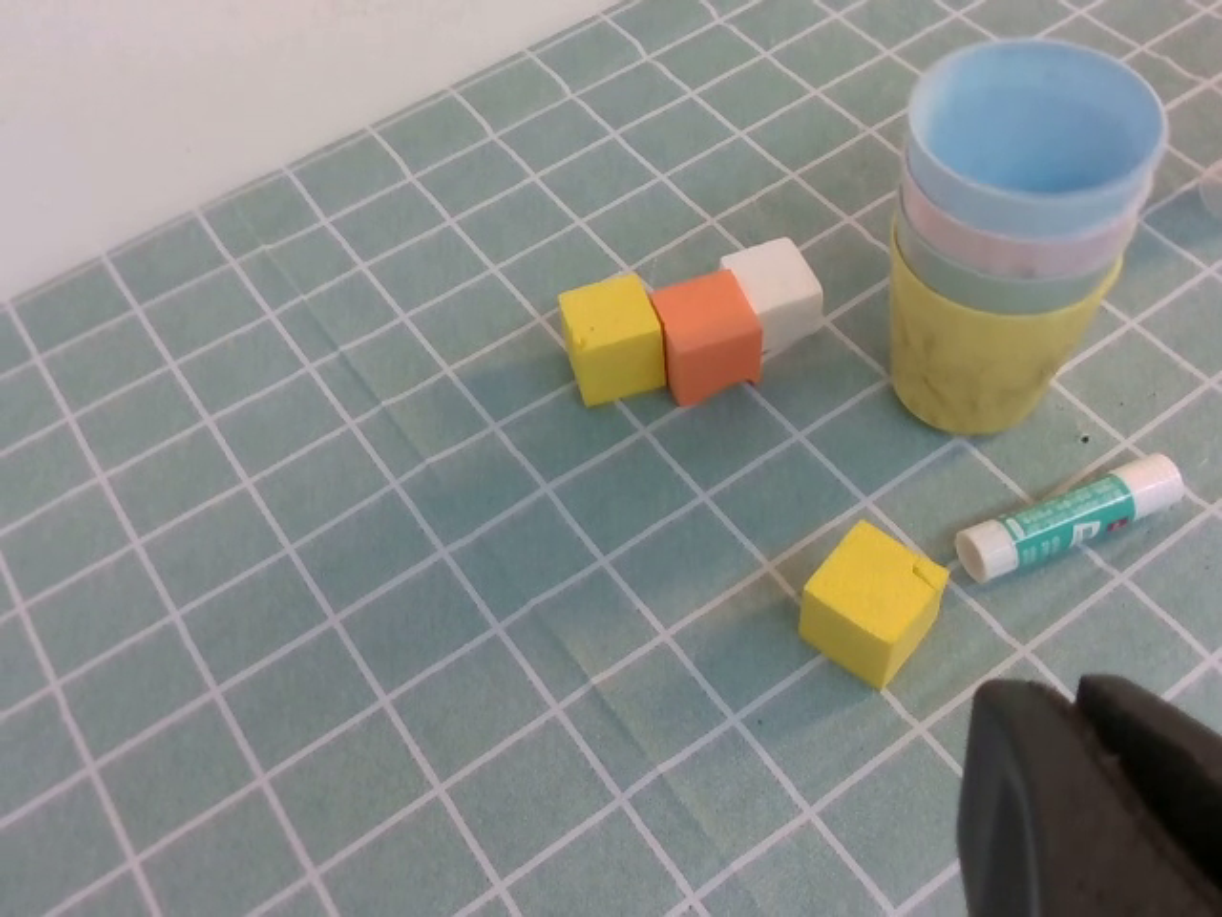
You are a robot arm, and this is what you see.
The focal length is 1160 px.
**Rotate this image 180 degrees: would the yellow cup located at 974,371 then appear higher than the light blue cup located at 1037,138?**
yes

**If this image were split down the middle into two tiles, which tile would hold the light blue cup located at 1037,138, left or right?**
right

